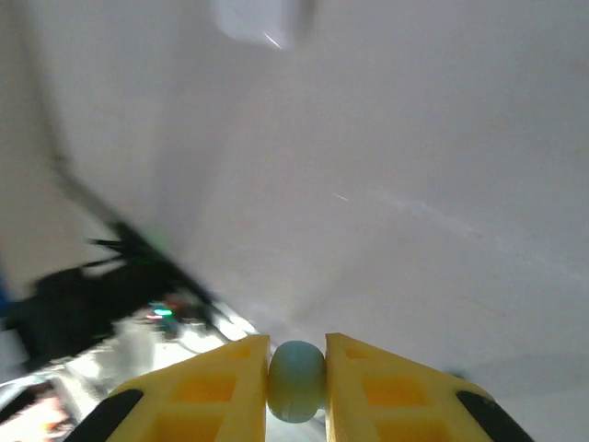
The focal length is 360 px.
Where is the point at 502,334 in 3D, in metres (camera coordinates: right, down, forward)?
(0.102, 0.055, 0.175)

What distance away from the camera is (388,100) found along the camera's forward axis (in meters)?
0.173

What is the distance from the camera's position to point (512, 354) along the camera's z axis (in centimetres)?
17.4

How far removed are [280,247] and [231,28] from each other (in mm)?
147

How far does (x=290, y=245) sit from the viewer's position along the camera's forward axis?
26.1 centimetres

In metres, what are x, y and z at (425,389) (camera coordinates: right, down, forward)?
(0.024, 0.030, 0.064)

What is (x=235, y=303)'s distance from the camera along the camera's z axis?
349 mm

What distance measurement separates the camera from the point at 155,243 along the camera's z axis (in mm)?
437

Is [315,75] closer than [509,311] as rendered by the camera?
No

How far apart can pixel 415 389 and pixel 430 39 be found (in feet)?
0.463

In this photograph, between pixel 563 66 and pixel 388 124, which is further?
pixel 388 124

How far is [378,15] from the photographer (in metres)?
0.162

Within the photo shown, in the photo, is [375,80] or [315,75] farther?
[315,75]

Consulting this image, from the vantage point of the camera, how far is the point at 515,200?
0.150 m

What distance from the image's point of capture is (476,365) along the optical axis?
190 mm

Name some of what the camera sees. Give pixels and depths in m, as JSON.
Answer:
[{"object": "light blue earbud", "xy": [296, 388], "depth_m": 0.081}]

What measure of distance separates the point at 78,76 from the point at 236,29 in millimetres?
315

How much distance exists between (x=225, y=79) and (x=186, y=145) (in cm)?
8.5
